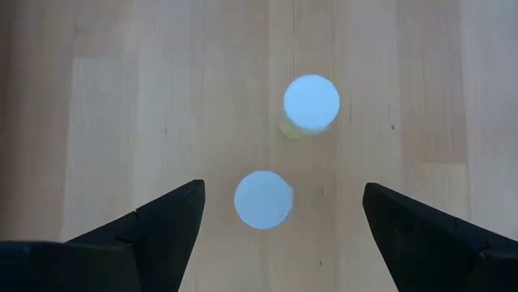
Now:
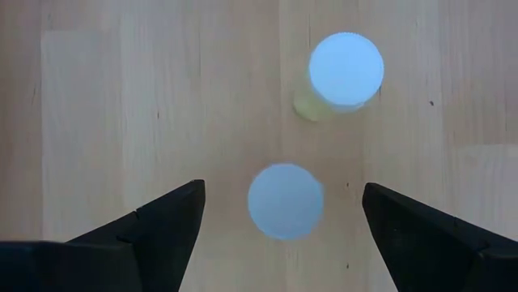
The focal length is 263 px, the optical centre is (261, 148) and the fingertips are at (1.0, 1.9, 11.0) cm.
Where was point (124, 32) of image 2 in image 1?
[141, 62]
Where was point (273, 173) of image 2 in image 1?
[254, 178]
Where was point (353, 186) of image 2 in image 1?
[327, 193]
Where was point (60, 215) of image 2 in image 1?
[77, 217]
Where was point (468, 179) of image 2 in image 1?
[423, 191]
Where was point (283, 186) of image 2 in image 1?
[261, 187]
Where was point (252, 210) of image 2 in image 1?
[239, 208]
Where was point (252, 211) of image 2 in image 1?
[239, 208]
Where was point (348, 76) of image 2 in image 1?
[312, 107]
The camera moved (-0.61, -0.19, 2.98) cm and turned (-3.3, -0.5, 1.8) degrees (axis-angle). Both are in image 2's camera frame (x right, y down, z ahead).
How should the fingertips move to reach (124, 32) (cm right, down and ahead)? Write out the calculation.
Match in image 1: (141, 62)
Lens distortion: small
Corrected for the turn = (141, 62) rotated by (3.3, 0.5, -1.8) degrees = (138, 49)
Disparity in y = 49 - 32 = 17 px
Pixels from centre = 49 - 148 = -99 px
Depth = (focal length * move down - pixels from centre * move ahead) / disparity = (263 * (-0.19) - (-99) * 2.98) / 17 = (-49.97 - (-295.02)) / 17 = 245.05 / 17 = 14.4 cm
Right of the camera: about -7.6 cm
Down from the camera: about -6.5 cm
Offset = (right, down, depth) - fingertips = (-7.6, -6.5, 14.4) - (1.0, 1.9, 11.0) = (-8.6, -8.4, 3.4) cm
Would the fingertips close on that exact spot? no
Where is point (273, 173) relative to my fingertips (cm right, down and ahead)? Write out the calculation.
Match in image 1: (254, 178)
Lens distortion: small
Corrected for the turn = (254, 178) rotated by (3.3, 0.5, -1.8) degrees = (257, 163)
Disparity in x = 257 - 273 = -16 px
Pixels from centre = 257 - 261 = -4 px
Depth = (focal length * move right - pixels from centre * move ahead) / disparity = (263 * (-0.61) - (-4) * 2.98) / (-16) = (-160.43 - (-11.92)) / (-16) = -148.51 / (-16) = 9.3 cm
Right of the camera = (x - centre x) * depth / focal length = (273 - 261) * 9.3 / 263 = 0.4 cm
Down from the camera = (y - centre y) * depth / focal length = (173 - 148) * 9.3 / 263 = 0.9 cm
Offset = (right, down, depth) - fingertips = (0.4, 0.9, 9.3) - (1.0, 1.9, 11.0) = (-0.6, -1.0, -1.7) cm
Would the fingertips close on that exact spot? maybe
